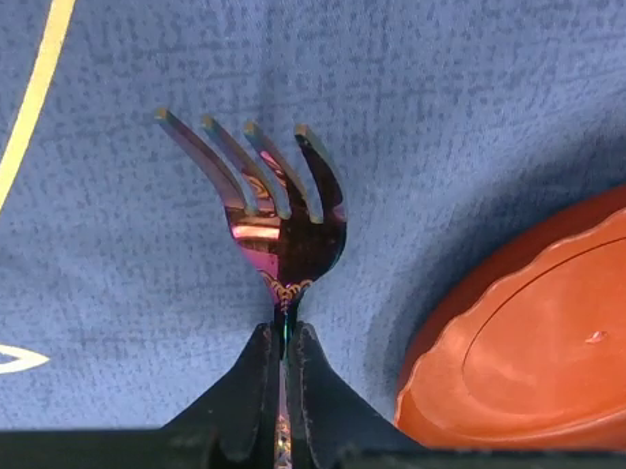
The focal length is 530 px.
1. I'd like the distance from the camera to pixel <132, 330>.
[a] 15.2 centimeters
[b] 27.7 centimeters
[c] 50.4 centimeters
[a] 15.2 centimeters
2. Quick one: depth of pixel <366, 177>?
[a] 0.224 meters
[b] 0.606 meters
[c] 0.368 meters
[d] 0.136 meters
[d] 0.136 meters
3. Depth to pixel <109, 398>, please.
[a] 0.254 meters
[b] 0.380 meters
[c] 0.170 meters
[c] 0.170 meters
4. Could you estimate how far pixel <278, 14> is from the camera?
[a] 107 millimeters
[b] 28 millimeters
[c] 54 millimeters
[a] 107 millimeters
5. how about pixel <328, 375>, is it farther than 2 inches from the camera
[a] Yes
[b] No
[a] Yes
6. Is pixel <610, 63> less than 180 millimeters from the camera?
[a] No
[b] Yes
[b] Yes
